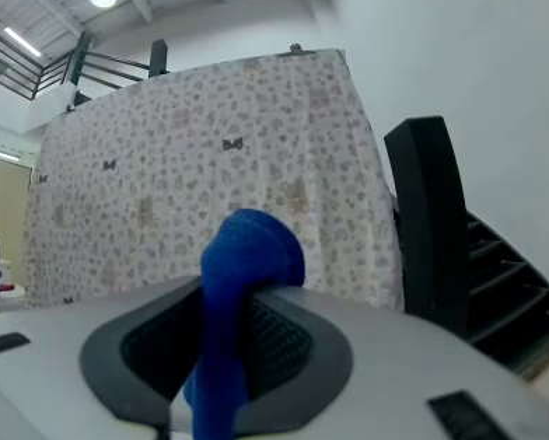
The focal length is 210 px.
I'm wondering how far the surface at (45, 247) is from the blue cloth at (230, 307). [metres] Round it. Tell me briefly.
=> Roughly 1.4 metres in a straight line.
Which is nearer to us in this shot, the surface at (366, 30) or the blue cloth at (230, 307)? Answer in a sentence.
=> Pretty sure it's the blue cloth at (230, 307).
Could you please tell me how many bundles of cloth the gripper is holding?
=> One
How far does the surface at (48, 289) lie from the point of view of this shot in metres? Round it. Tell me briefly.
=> 0.7 metres.
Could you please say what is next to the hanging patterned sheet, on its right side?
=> A dark post and staircase
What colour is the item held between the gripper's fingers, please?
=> Blue
